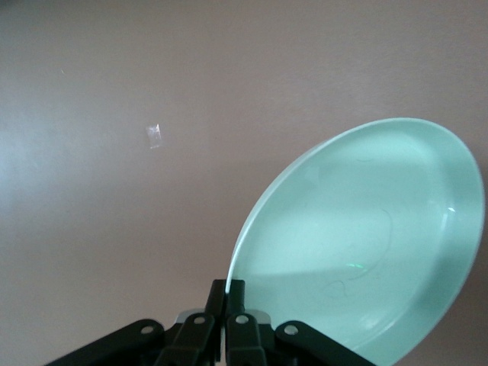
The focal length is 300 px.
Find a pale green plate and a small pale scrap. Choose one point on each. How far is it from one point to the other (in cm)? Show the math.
Pale green plate: pixel (356, 247), depth: about 18.1 cm
Small pale scrap: pixel (153, 131), depth: about 41.1 cm
Difference across the image: about 22.7 cm
Depth difference = 41.1 - 18.1 = 23.0 cm
Straight-line distance = sqrt(difference across the image^2 + depth difference^2) = sqrt(22.7^2 + 23.0^2) = 32.3 cm
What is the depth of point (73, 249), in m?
0.541
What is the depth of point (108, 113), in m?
0.442
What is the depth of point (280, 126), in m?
0.334
